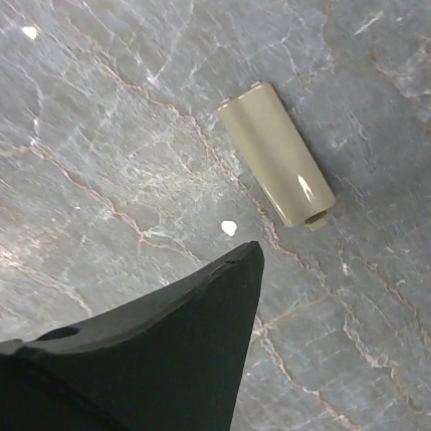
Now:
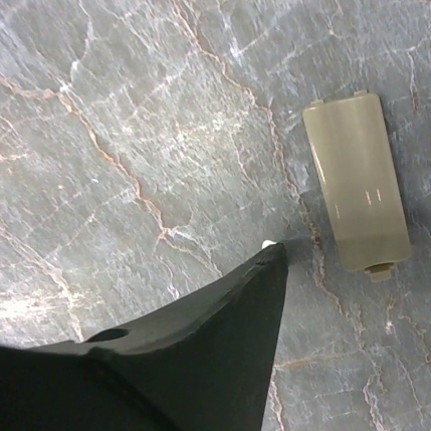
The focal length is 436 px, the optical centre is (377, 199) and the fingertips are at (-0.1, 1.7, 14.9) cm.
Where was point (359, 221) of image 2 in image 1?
[287, 186]
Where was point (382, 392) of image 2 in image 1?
[360, 327]
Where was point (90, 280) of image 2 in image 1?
[98, 290]
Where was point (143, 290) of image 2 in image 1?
[141, 288]
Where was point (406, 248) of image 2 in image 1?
[329, 196]
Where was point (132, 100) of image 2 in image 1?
[86, 138]
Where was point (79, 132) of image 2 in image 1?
[55, 172]
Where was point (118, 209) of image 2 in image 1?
[101, 226]
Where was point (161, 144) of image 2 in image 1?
[118, 165]
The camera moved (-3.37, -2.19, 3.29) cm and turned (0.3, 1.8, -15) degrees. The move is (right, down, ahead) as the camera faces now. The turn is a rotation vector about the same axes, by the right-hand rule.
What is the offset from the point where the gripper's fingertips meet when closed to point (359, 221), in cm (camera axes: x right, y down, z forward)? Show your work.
Match in image 1: (287, 186)
Lens distortion: small
With the camera's turn undone = (287, 186) rotated by (-0.3, -1.8, 15) degrees = (279, 163)
Parallax in x = 279 - 359 = -80 px
Pixels from centre = 279 - 377 = -98 px
Depth = (focal length * move right - pixels from centre * move ahead) / parallax = (436 * (-3.37) - (-98) * 3.29) / (-80) = (-1469.32 - (-322.42)) / (-80) = -1146.9 / (-80) = 14.3 cm
Right of the camera = (x - centre x) * depth / focal length = (359 - 377) * 14.3 / 436 = -0.6 cm
Down from the camera = (y - centre y) * depth / focal length = (221 - 199) * 14.3 / 436 = 0.7 cm
Offset = (right, down, depth) - fingertips = (-0.6, 0.7, 14.3) - (-0.1, 1.7, 14.9) = (-0.5, -1.0, -0.6) cm
Between the fingers? maybe
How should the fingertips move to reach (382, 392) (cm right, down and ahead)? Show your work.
Match in image 1: (360, 327)
Lens distortion: small
With the camera's turn undone = (360, 327) rotated by (-0.3, -1.8, 15) degrees = (313, 319)
Parallax in y = 319 - 392 = -73 px
Pixels from centre = 319 - 199 = 120 px
Depth = (focal length * move down - pixels from centre * move ahead) / parallax = (436 * (-2.19) - 120 * 3.29) / (-73) = (-954.84 - 394.8) / (-73) = -1349.64 / (-73) = 18.5 cm
Right of the camera = (x - centre x) * depth / focal length = (382 - 377) * 18.5 / 436 = 0.2 cm
Down from the camera = (y - centre y) * depth / focal length = (392 - 199) * 18.5 / 436 = 8.2 cm
Offset = (right, down, depth) - fingertips = (0.2, 8.2, 18.5) - (-0.1, 1.7, 14.9) = (0.3, 6.5, 3.6) cm
Between the fingers? no
